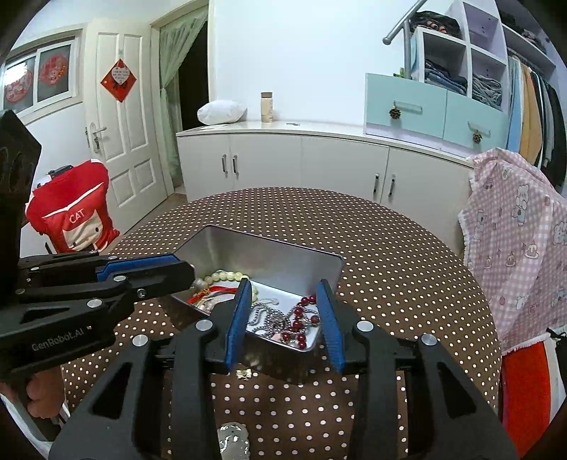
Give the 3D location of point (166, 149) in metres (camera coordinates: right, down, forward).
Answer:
(-1.263, -0.888, 2.022)

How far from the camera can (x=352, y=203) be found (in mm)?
407

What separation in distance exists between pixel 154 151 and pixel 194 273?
7.563 feet

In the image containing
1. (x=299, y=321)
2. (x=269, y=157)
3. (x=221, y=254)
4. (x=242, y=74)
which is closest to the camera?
(x=299, y=321)

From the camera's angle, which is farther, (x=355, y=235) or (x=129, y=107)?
(x=129, y=107)

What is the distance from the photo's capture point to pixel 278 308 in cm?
21.0

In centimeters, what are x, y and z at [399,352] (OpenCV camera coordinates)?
(4.4, 4.5, 6.4)

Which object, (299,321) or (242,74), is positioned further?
(242,74)

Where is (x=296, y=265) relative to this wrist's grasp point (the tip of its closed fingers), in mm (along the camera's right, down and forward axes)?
(11, -4, 72)

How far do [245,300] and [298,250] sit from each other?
0.096 meters

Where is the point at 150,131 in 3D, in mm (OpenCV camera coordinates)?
(-1316, -992, 1734)

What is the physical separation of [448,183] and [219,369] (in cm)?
100.3

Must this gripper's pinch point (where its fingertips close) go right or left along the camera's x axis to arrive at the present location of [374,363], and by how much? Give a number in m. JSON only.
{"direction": "right", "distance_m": 0.028}

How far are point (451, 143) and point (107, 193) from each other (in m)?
2.275

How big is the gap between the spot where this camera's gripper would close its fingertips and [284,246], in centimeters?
6.9

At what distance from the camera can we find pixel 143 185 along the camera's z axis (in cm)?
178.9

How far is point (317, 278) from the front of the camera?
7.88 inches

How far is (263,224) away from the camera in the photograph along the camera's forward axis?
0.347 meters

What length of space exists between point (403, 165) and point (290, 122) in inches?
29.48

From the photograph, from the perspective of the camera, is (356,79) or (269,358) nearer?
(269,358)

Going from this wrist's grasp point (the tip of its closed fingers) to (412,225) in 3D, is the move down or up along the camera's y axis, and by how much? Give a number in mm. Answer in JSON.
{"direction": "up", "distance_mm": 46}

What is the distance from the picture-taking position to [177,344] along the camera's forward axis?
0.204 feet

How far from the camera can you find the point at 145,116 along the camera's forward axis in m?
1.603

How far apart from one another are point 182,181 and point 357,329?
2654 mm

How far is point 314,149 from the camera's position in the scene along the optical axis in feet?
2.924

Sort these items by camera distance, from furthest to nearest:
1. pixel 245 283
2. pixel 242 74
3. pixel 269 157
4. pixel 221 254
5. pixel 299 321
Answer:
pixel 242 74 > pixel 269 157 > pixel 221 254 > pixel 299 321 > pixel 245 283

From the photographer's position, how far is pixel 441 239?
839 millimetres
